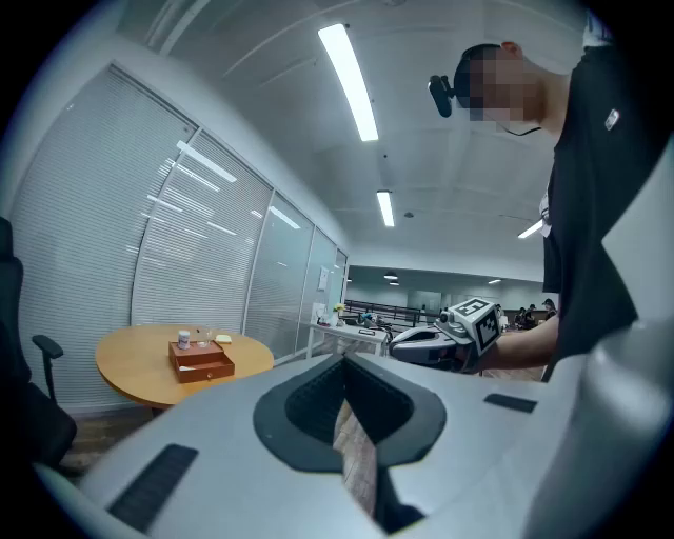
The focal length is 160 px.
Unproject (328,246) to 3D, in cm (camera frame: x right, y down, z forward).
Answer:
(-23.9, -53.0, 341.5)

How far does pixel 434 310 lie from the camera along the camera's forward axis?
12.326 ft

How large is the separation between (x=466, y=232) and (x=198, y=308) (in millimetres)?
5098

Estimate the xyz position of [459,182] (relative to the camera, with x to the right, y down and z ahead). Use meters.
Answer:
(2.413, -1.777, 2.474)

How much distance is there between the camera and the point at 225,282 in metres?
1.417

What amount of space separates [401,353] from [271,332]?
221.6 cm

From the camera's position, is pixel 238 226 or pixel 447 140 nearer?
pixel 238 226

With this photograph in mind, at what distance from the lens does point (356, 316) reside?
2.294 meters

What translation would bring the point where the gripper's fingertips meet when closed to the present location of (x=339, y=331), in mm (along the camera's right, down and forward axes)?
(0, 704, 1812)

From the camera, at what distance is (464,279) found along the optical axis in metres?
3.504

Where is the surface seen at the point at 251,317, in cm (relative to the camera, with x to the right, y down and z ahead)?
(-105.4, 55.7, 172.0)

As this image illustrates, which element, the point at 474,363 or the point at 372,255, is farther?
the point at 372,255

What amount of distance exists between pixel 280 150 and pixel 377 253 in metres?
3.168

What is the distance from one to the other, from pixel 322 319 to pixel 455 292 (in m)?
3.581

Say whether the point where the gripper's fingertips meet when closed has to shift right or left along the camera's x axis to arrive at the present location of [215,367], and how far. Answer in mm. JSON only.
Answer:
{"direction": "left", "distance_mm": 518}

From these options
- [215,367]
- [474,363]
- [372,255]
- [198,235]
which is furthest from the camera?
[372,255]

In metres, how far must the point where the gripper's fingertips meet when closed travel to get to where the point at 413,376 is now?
0.052

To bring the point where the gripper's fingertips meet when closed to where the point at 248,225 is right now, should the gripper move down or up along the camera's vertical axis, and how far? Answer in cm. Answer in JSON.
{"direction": "up", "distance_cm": 56.6}

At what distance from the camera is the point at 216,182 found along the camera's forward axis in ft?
3.867

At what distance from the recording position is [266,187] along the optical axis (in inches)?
69.50

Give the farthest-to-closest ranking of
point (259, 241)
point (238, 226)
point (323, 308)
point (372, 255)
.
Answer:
point (372, 255) > point (323, 308) > point (259, 241) > point (238, 226)

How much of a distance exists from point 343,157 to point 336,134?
48.9cm

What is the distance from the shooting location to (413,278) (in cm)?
411.9

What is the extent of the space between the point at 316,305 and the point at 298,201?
1.633m

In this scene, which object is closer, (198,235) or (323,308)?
(198,235)

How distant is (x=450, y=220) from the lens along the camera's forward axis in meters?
3.357

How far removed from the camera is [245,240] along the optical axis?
63.05 inches
